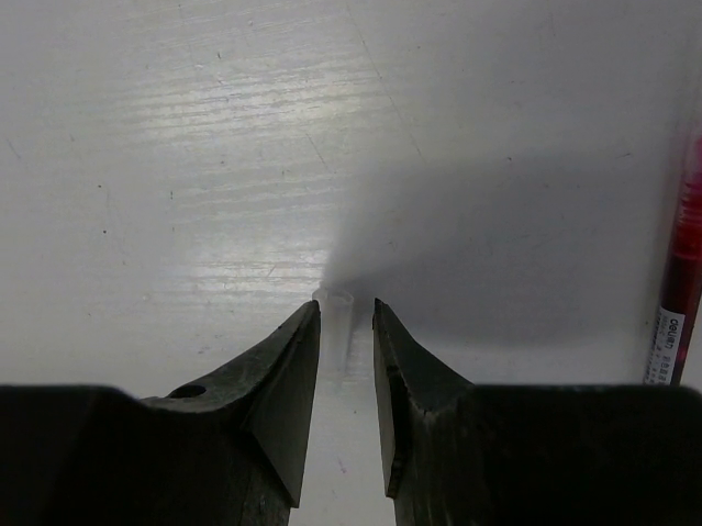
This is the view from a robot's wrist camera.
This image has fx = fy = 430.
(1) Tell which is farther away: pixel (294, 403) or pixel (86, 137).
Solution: pixel (86, 137)
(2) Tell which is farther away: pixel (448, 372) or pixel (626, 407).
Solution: pixel (448, 372)
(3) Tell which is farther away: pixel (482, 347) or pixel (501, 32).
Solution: pixel (482, 347)
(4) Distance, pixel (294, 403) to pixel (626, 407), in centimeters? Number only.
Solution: 8.0
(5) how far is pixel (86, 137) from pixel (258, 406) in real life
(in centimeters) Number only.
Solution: 12.8
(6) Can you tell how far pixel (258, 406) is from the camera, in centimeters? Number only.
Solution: 6.8
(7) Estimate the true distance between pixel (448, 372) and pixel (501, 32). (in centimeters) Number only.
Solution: 9.2
